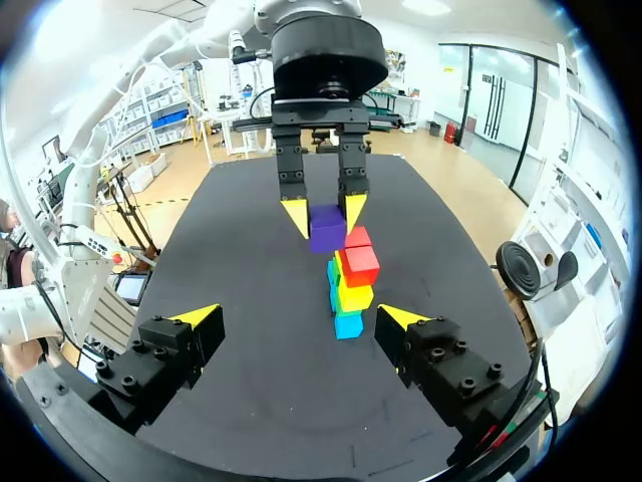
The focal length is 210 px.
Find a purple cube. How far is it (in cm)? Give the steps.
Location: (326, 218)
Edges: (328, 205), (328, 252)
Span in pixels = 252 - 205 = 47 px
Real span ≈ 4.2 cm
Distance from the camera = focal length × real span / span in pixels = 210 × 4.2 / 47 = 18.8 cm
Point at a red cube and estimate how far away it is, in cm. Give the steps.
Location: (359, 261)
Edges: (357, 247), (364, 286)
Span in pixels = √((364 - 357)² + (286 - 247)²) = 40 px
Real span ≈ 4.0 cm
Distance from the camera = focal length × real span / span in pixels = 210 × 4.0 / 40 = 21.0 cm
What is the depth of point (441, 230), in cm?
40.3
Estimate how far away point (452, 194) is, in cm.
196.8
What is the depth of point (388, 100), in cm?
341.3
